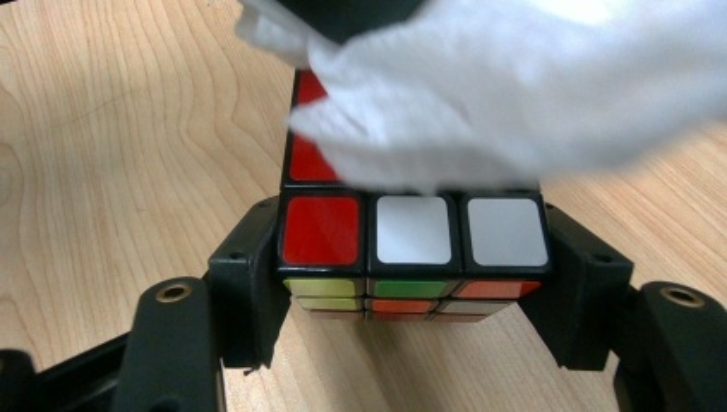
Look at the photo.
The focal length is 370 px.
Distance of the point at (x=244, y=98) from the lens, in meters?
0.215 m
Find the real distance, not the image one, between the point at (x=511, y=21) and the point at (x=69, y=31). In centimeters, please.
31.3 cm
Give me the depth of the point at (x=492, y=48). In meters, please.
0.063 m
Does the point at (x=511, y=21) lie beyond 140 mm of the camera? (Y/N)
N
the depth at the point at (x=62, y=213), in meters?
0.179 m
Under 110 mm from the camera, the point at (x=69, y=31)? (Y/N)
N
